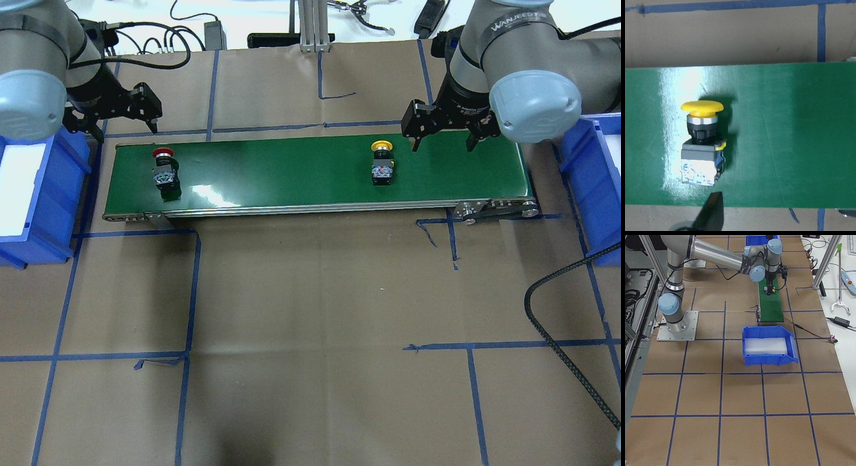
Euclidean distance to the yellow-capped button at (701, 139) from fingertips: 10.3 cm.
